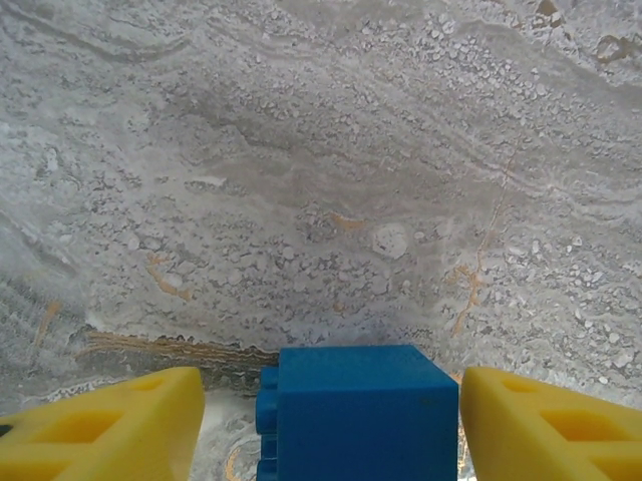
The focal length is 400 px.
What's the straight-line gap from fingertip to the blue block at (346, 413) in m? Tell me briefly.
My estimate: 0.013 m.
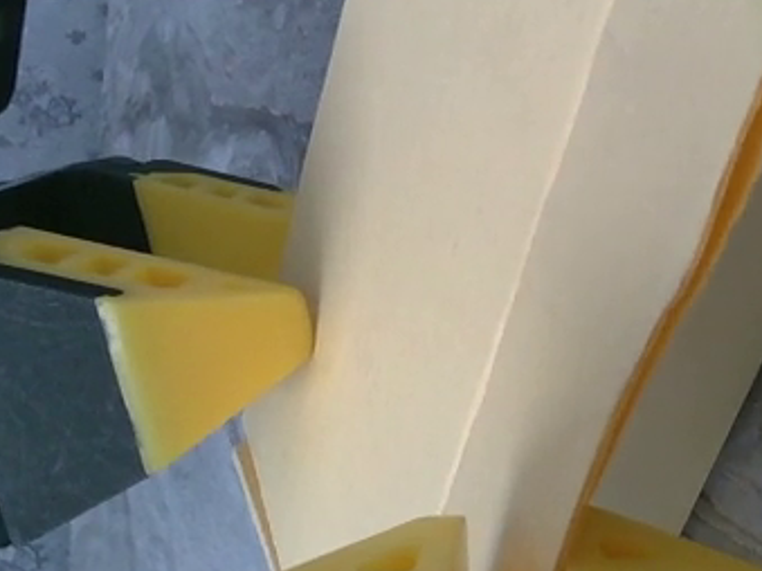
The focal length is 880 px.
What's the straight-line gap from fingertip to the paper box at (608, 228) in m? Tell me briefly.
My estimate: 0.036 m.
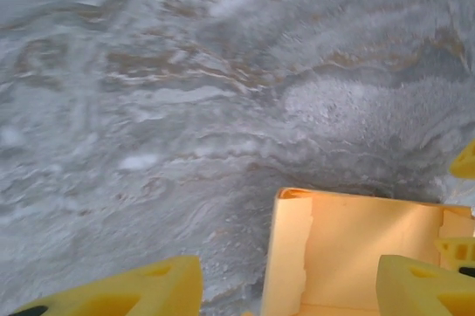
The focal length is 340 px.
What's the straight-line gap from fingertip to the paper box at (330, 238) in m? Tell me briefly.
My estimate: 0.214 m.
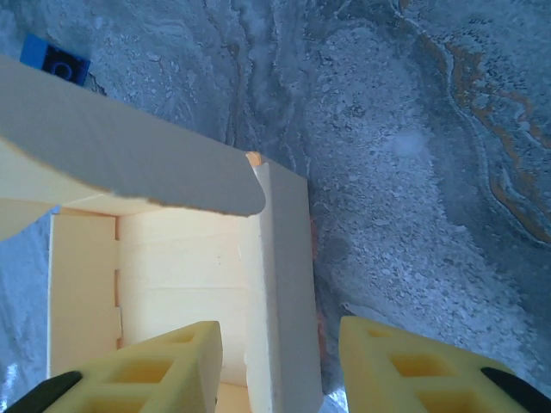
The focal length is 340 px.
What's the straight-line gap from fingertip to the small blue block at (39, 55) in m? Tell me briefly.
My estimate: 0.277 m.
